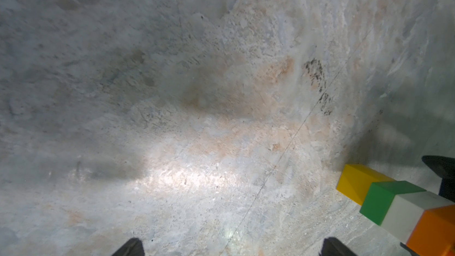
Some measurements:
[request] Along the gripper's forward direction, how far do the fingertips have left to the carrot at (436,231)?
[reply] 3.0 cm forward.
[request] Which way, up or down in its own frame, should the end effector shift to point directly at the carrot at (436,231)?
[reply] It's down in the gripper's frame.
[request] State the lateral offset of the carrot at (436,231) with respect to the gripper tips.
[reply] Roughly 15.0 cm right for the carrot at (436,231).
